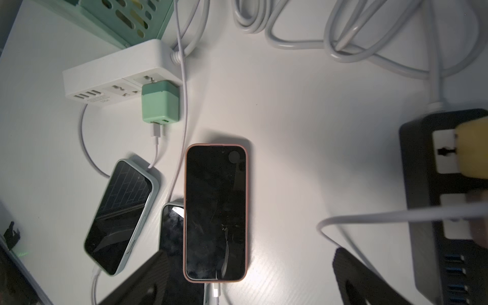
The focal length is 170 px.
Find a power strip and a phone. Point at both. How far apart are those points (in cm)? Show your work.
Power strip: at (105, 81), depth ~ 21.3 cm
Phone: at (216, 165), depth ~ 20.1 cm
Gap across the image ~ 17.0 cm
Depth gap = 21.3 - 20.1 = 1.2 cm
Distance = sqrt(gap across the image**2 + depth gap**2) = sqrt(17.0**2 + 1.2**2) = 17.0 cm
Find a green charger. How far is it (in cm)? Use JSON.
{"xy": [161, 92], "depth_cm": 21.4}
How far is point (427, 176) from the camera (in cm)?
14.3
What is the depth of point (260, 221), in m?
0.202
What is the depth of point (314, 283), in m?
0.184
